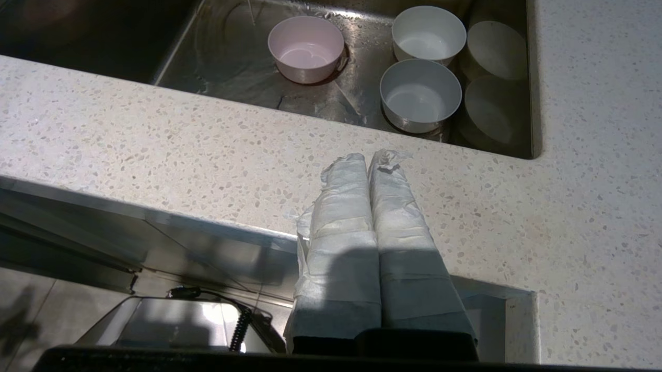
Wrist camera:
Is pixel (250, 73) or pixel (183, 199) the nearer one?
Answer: Pixel (183, 199).
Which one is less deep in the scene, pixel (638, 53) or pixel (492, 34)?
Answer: Pixel (638, 53).
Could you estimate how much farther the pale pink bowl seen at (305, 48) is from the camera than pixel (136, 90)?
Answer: 12.1 inches.
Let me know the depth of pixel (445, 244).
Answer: 8.9 inches.
